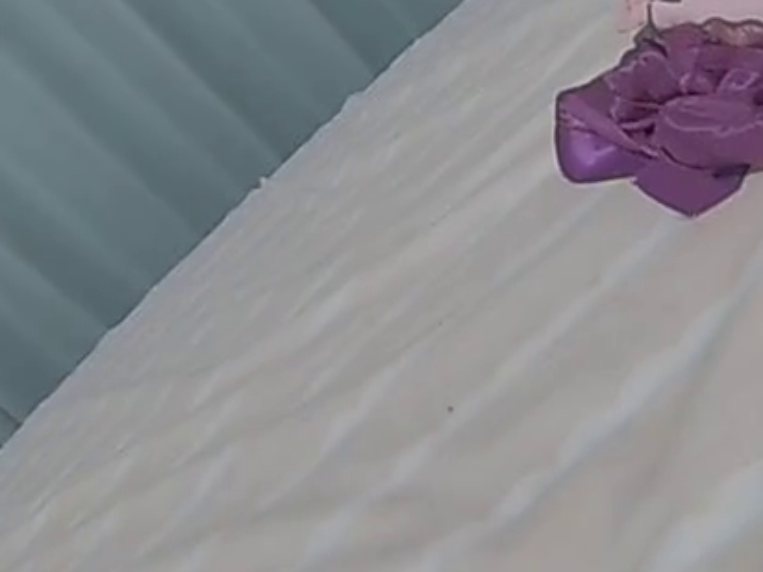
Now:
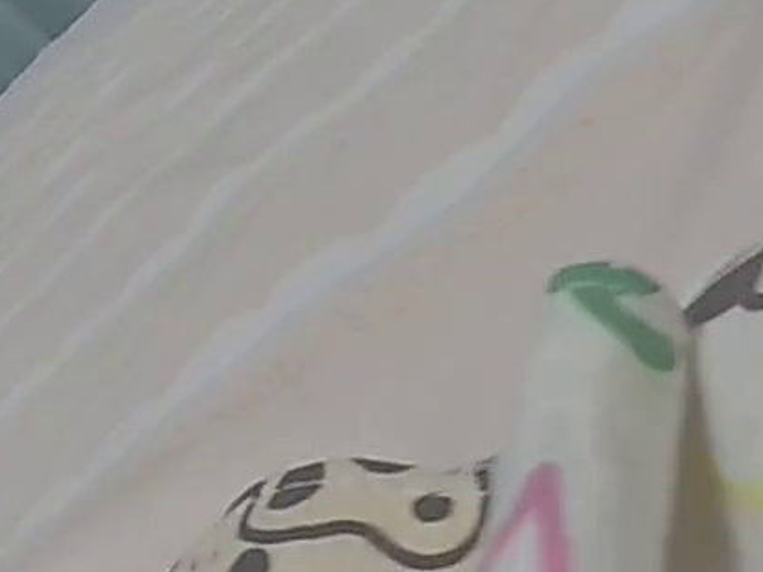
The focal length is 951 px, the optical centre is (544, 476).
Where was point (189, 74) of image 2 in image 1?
[325, 518]
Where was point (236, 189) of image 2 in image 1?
out of view
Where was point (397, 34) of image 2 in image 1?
out of view
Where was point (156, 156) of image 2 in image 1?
out of view
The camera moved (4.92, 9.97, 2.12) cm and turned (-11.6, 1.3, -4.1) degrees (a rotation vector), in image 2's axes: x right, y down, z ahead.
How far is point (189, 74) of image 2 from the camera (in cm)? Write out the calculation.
Match in image 1: (325, 518)
Lens distortion: too large to triangulate
Estimated depth ~ 36.9 cm
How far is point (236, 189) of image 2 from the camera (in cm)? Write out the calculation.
Match in image 1: out of view, so can't triangulate
Estimated depth ~ 24.2 cm
